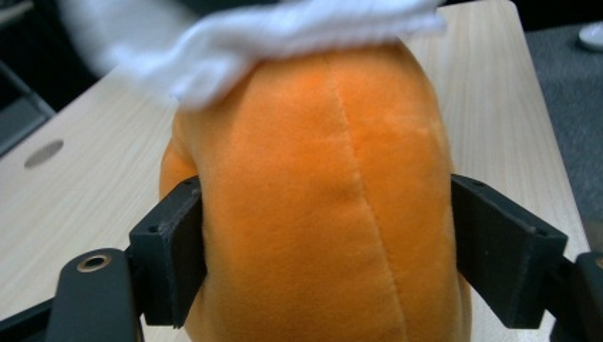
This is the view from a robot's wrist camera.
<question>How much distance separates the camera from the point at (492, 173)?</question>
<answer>18.6 cm</answer>
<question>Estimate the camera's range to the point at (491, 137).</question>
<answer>20.5 cm</answer>
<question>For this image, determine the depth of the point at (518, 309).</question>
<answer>6.7 cm</answer>
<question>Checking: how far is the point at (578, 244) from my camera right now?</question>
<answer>14.6 cm</answer>
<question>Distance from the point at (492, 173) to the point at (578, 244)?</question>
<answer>5.4 cm</answer>
